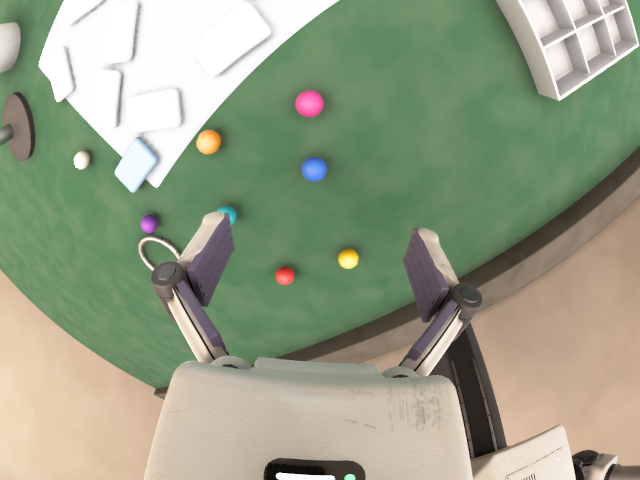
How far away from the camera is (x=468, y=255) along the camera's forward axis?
0.769 ft

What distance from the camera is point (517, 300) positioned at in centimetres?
132.8

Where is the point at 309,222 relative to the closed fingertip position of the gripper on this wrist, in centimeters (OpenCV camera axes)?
(-0.9, -1.3, 7.9)

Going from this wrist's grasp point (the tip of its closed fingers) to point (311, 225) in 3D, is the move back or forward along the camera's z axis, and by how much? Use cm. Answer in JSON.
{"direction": "forward", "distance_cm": 8.1}

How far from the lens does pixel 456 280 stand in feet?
0.328

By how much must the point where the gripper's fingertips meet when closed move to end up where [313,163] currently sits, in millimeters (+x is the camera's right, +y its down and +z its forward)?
(-5, -50, 31)

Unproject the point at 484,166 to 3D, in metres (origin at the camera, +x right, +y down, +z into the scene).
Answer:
(0.134, -0.060, 0.175)

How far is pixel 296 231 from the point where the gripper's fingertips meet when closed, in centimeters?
8.8

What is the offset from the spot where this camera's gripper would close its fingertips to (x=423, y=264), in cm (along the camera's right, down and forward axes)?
(4.8, 1.3, -2.3)

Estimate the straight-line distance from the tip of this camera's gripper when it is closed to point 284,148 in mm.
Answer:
80

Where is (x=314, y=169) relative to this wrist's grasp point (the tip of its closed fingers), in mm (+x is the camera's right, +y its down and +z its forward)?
(-4, -46, 32)

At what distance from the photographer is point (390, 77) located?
0.464 feet

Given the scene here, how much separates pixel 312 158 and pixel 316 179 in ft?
0.049

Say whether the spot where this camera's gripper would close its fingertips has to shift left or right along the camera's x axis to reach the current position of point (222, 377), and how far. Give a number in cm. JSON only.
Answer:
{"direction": "left", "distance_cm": 2.2}

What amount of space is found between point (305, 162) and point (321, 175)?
0.014 metres

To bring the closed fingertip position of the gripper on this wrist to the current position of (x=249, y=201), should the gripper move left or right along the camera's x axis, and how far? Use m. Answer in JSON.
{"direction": "left", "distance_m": 0.058}

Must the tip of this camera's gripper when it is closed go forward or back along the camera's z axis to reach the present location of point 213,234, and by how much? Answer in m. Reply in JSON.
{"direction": "back", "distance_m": 0.024}

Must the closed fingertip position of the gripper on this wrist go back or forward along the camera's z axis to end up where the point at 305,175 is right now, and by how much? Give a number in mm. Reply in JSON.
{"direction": "forward", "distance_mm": 37}

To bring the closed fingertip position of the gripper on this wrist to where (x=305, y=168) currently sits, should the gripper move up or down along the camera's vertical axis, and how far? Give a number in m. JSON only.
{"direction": "up", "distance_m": 0.047}

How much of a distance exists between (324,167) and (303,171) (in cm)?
1.5
